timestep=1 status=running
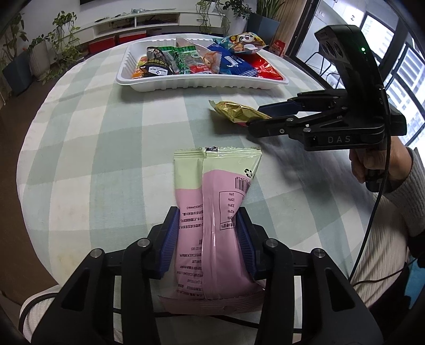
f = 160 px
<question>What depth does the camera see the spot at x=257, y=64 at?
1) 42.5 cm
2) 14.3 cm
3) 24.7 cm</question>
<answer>3) 24.7 cm</answer>
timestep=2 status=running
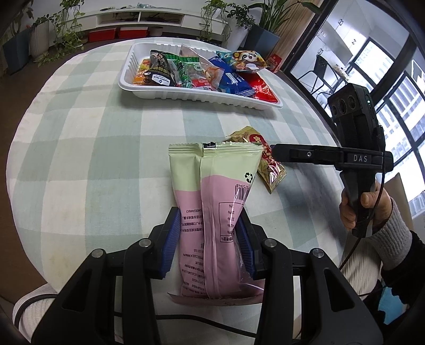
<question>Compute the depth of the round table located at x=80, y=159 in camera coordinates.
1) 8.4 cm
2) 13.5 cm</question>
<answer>2) 13.5 cm</answer>
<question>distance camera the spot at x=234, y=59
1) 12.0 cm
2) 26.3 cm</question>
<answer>2) 26.3 cm</answer>
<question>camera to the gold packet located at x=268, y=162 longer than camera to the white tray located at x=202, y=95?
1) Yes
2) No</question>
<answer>2) No</answer>
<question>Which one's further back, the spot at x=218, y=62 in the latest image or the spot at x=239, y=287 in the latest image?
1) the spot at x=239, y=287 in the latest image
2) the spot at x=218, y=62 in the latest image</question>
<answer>2) the spot at x=218, y=62 in the latest image</answer>
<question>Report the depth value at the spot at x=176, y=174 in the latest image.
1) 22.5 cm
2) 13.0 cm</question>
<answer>2) 13.0 cm</answer>
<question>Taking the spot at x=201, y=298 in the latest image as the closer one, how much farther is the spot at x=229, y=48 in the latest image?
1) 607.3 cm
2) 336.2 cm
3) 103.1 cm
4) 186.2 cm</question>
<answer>4) 186.2 cm</answer>
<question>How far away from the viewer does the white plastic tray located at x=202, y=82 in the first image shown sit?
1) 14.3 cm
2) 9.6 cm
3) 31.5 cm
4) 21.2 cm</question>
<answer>4) 21.2 cm</answer>
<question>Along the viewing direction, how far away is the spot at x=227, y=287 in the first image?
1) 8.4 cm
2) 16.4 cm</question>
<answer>1) 8.4 cm</answer>
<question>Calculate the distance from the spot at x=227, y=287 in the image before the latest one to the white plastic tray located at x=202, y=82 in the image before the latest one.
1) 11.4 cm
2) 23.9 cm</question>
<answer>2) 23.9 cm</answer>
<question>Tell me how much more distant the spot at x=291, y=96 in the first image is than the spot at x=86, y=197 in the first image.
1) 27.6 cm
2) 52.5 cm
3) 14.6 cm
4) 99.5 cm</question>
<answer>3) 14.6 cm</answer>
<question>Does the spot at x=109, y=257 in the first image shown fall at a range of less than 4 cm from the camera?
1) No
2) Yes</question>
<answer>1) No</answer>
